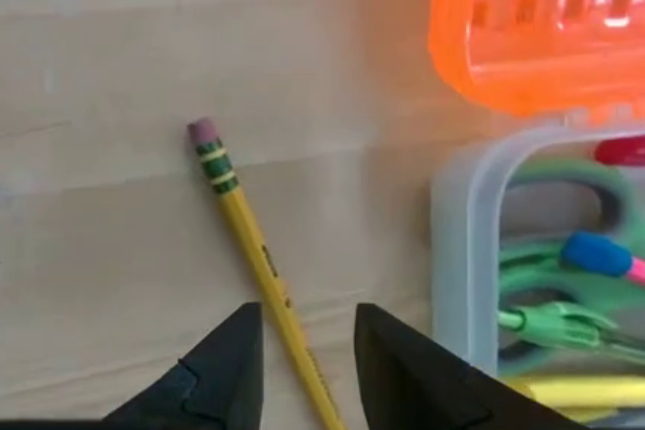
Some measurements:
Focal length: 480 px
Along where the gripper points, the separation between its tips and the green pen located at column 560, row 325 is 4.1 cm.
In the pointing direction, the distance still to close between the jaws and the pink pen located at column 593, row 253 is 4.3 cm.
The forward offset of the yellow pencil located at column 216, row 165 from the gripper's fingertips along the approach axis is 3.7 cm.
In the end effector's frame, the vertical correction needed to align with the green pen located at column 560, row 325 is 2.2 cm down.
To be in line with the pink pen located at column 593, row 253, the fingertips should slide 9.0 cm right.
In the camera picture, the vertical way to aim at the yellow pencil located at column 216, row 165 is up.
